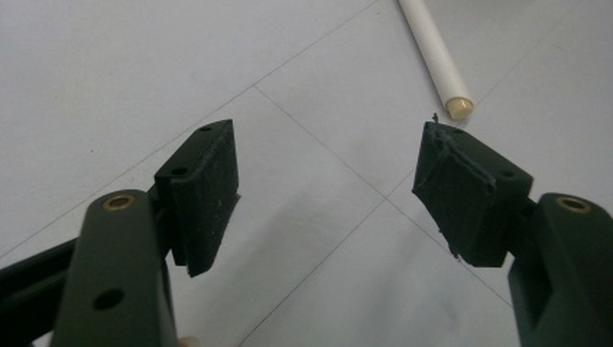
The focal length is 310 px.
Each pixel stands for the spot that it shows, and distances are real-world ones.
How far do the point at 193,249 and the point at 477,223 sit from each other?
0.074 m

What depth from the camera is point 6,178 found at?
146 millimetres

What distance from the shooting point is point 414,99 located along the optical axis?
165mm

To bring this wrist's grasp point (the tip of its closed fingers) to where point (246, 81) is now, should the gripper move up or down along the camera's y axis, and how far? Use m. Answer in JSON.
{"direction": "up", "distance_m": 0.046}

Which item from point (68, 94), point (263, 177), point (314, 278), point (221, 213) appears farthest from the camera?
point (68, 94)

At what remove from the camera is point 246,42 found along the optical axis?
187mm

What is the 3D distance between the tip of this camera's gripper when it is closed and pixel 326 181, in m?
0.037

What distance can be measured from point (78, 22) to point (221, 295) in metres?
0.197

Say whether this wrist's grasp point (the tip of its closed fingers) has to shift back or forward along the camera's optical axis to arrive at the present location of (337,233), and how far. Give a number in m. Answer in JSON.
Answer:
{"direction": "forward", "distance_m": 0.025}

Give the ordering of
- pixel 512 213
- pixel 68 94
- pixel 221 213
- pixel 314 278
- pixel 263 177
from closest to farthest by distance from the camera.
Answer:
pixel 512 213, pixel 221 213, pixel 314 278, pixel 263 177, pixel 68 94

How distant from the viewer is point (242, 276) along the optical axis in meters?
0.125

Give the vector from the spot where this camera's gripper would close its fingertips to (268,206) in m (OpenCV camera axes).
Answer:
(-0.022, 0.019, 0.031)

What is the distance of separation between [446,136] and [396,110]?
2.78 inches

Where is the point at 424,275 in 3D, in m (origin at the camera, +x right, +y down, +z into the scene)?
(0.047, 0.040, 0.124)

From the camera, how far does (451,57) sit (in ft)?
0.548

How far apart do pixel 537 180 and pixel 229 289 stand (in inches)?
5.64

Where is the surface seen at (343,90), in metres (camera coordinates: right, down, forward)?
(0.020, -0.045, 0.168)

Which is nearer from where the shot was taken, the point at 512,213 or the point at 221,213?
the point at 512,213

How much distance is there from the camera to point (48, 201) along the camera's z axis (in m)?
0.141

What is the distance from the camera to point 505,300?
11.9 centimetres

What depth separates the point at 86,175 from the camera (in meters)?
0.147

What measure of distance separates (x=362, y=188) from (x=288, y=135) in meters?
0.045

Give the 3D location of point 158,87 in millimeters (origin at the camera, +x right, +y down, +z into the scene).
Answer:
(-81, -47, 171)

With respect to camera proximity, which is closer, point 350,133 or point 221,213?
point 221,213

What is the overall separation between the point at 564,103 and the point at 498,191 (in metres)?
0.132

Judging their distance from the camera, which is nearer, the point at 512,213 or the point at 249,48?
the point at 512,213

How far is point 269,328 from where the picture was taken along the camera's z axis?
0.116 meters
